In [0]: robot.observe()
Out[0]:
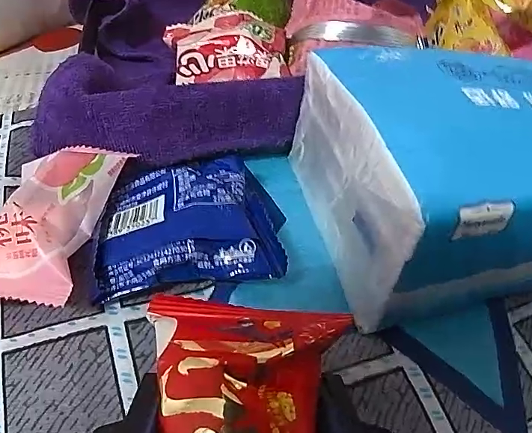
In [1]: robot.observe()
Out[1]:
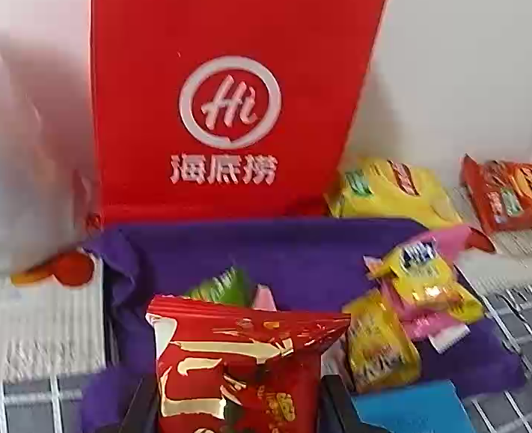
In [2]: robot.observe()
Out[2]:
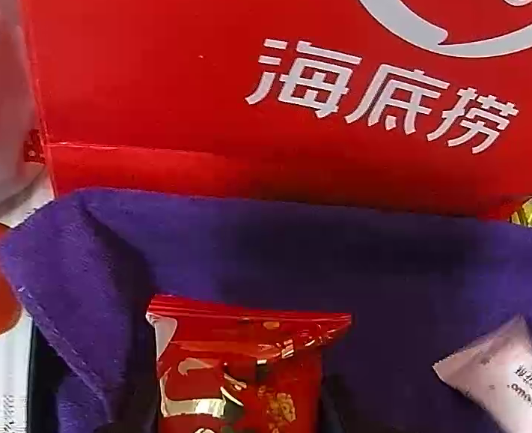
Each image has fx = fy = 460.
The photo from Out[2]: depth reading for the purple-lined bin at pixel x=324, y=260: 7.5 inches
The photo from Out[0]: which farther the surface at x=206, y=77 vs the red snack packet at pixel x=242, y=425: the surface at x=206, y=77
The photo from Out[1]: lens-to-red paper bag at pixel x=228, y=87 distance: 14.2 inches
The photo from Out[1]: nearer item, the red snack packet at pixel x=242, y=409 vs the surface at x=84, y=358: the red snack packet at pixel x=242, y=409
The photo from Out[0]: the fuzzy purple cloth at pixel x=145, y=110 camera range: 6.2 inches
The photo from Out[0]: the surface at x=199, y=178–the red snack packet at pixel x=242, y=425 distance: 3.3 inches
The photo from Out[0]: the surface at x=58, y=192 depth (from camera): 5.4 inches
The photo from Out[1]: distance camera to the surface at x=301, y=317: 4.4 inches
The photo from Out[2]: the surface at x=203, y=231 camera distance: 6.4 inches
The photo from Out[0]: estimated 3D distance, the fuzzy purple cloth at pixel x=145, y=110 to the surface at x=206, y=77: 2.1 inches
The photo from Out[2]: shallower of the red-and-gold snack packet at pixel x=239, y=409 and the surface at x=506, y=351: the red-and-gold snack packet at pixel x=239, y=409
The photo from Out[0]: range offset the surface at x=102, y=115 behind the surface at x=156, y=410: 2.5 inches
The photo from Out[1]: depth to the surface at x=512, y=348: 15.8 inches
